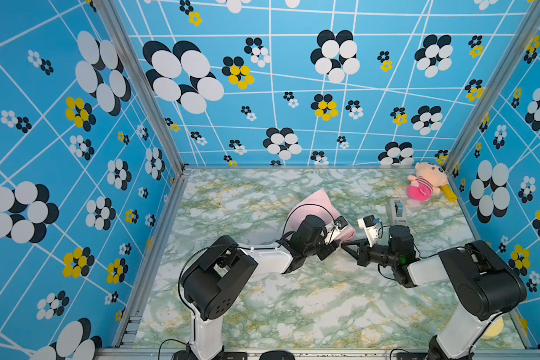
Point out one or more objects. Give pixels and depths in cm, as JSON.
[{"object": "pink plush pig toy", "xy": [428, 179], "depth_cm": 109.9}]
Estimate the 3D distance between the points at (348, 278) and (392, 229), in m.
0.234
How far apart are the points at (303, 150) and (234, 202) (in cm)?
36.6
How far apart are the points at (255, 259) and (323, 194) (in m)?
0.497
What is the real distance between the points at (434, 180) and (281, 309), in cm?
75.0
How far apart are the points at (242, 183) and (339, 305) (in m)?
0.614
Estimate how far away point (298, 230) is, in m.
0.746
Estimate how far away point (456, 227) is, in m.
1.035
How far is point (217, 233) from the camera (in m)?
1.025
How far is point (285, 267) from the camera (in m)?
0.679
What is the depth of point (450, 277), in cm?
54.5
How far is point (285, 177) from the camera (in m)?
1.193
